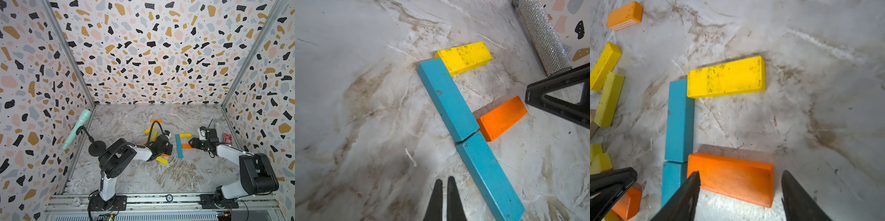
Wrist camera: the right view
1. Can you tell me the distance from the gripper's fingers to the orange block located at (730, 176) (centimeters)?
roughly 2.6 centimeters
